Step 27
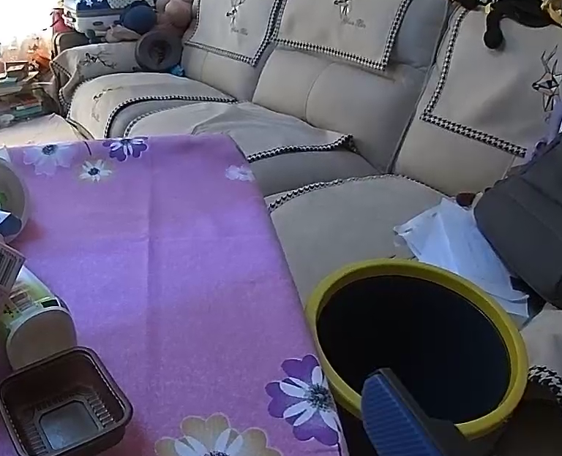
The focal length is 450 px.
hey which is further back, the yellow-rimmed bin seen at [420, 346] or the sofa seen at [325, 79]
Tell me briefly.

the sofa

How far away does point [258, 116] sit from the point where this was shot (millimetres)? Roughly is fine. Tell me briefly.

1492 millimetres from the camera.

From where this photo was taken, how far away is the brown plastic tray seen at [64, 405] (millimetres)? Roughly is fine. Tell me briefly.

I'd say 232 millimetres.

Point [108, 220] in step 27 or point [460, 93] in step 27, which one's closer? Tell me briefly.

Pretty sure it's point [108, 220] in step 27.

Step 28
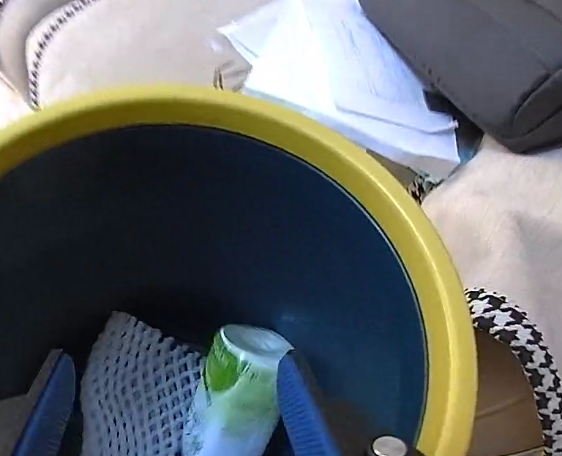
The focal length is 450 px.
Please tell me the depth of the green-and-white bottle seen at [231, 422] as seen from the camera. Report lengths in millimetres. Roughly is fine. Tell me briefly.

I'd estimate 185 millimetres.

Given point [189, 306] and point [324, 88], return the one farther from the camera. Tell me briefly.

Point [324, 88] is more distant.

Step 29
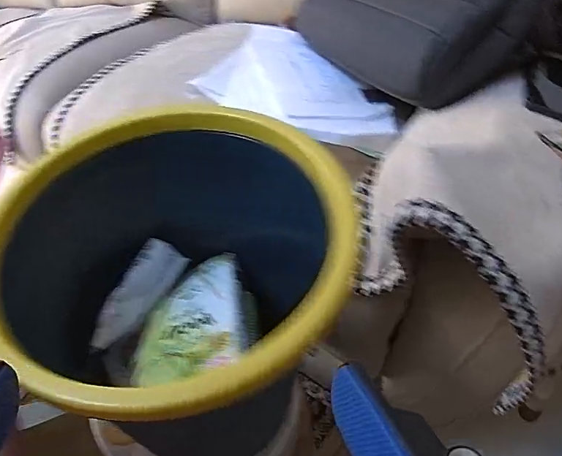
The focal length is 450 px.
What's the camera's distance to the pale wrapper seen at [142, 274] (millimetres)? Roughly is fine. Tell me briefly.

Roughly 367 millimetres from the viewpoint.

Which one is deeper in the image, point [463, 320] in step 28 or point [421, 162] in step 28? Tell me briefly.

Point [421, 162] in step 28 sits farther back.

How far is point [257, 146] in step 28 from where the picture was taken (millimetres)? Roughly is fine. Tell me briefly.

Close to 208 millimetres.

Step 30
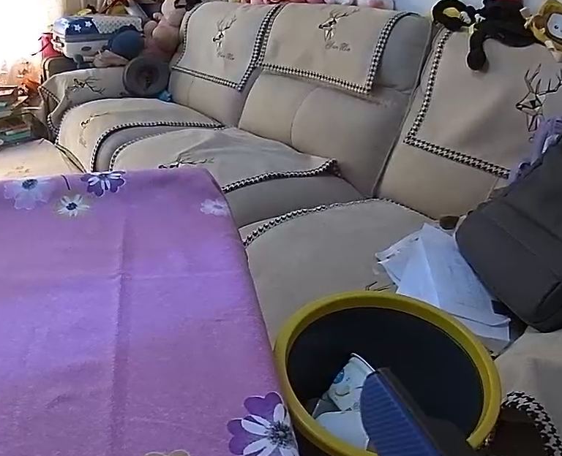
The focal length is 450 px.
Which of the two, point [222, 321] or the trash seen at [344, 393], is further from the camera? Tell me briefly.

Looks like the trash seen at [344, 393].

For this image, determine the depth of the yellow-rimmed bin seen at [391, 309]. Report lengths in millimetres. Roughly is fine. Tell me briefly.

505 millimetres, roughly.

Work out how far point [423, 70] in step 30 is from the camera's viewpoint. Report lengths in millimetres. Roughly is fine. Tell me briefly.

Approximately 1314 millimetres.

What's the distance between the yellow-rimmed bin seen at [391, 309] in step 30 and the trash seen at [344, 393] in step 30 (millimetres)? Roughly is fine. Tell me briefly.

I get 110 millimetres.

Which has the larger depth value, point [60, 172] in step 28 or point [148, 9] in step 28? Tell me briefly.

Point [148, 9] in step 28 is the farther one.

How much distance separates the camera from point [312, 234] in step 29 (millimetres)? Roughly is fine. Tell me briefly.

296 millimetres.

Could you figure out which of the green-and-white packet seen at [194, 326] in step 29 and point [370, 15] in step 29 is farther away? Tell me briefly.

Point [370, 15] in step 29 is the farther one.

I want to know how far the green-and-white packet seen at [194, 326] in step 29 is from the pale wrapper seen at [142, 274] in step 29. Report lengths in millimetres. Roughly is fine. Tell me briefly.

I get 79 millimetres.

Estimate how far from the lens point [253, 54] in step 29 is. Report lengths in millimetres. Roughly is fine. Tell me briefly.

Around 616 millimetres.

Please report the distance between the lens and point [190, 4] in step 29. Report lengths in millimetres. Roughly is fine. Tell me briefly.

About 1108 millimetres.

